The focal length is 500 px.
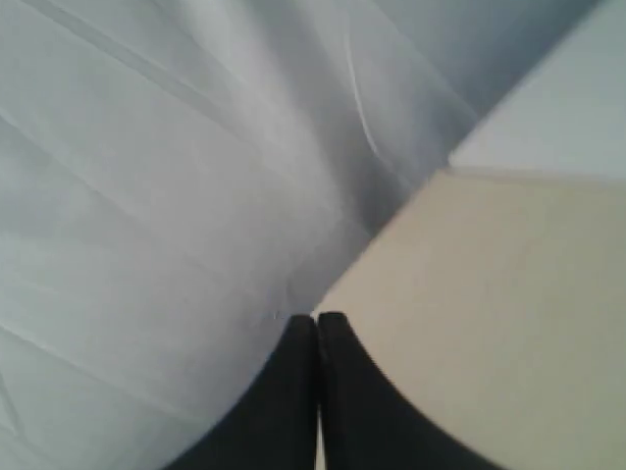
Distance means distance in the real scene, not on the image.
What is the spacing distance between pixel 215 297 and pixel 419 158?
0.44 metres

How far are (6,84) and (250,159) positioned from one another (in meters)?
0.35

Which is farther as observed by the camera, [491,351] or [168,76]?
[168,76]

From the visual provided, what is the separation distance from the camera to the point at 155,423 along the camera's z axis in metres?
0.88

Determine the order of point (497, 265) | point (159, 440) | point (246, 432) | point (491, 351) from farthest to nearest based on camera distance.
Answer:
1. point (159, 440)
2. point (497, 265)
3. point (491, 351)
4. point (246, 432)

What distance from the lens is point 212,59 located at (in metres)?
0.75

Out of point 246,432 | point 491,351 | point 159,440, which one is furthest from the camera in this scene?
point 159,440

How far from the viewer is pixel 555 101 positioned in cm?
69.4

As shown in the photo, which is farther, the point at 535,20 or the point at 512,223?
the point at 535,20

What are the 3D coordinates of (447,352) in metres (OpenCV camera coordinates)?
(0.136, 0.119, 0.517)

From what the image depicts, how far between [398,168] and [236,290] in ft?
1.19

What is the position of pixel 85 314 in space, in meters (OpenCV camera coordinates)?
(-0.352, 0.123, 0.788)

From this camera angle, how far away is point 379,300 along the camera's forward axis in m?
0.67

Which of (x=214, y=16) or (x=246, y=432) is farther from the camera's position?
(x=214, y=16)

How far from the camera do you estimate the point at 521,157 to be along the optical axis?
0.65 m

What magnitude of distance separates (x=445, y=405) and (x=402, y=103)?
1.850 ft

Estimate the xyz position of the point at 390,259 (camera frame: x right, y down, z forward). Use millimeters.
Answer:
(112, 35, 722)

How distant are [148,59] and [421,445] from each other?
2.465 ft

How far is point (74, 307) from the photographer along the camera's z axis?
0.78 metres

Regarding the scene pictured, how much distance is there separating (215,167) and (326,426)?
0.73 meters

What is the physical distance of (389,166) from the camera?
90.5 cm

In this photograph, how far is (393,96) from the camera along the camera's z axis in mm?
871

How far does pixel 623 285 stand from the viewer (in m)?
0.42
